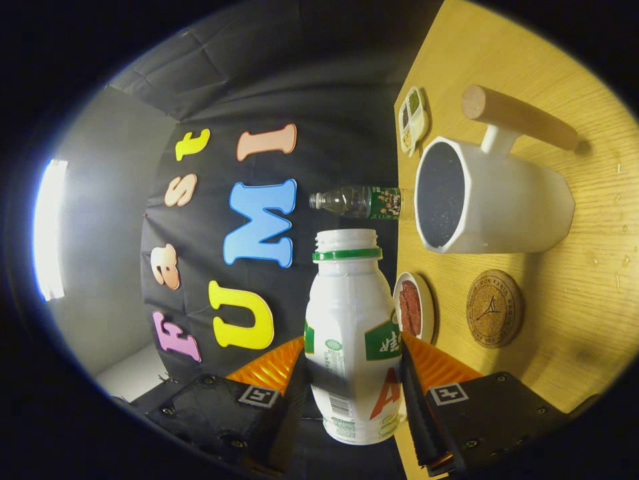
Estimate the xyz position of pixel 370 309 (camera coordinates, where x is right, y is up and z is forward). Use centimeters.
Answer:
(2.3, -3.8, 9.7)

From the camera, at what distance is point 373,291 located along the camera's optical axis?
0.328 feet

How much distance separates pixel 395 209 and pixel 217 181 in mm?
850

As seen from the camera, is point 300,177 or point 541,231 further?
point 300,177

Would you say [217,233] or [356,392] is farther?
[217,233]

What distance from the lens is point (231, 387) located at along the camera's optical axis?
6.5cm

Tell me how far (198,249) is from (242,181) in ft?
1.262

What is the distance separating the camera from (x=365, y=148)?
774mm

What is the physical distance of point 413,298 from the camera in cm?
31.6

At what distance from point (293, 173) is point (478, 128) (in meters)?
0.729

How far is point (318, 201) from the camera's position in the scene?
357 mm

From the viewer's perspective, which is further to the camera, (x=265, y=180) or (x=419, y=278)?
(x=265, y=180)

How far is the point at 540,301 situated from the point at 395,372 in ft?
0.376

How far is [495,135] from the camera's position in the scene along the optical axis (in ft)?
0.181

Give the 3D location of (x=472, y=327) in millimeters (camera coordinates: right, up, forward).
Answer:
(157, -105, 169)

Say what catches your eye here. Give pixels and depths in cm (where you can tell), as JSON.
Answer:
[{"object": "white cup", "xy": [492, 200], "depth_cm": 6.5}, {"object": "round cork coaster", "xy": [494, 308], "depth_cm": 13.7}, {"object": "small divided dish", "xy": [412, 120], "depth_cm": 36.6}, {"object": "wooden handle", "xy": [518, 119]}, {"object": "white juice bottle", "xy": [352, 327], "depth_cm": 9.4}, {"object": "clear plastic water bottle", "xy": [359, 201]}]

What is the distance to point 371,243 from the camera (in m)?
0.106

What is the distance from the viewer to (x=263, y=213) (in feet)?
2.694
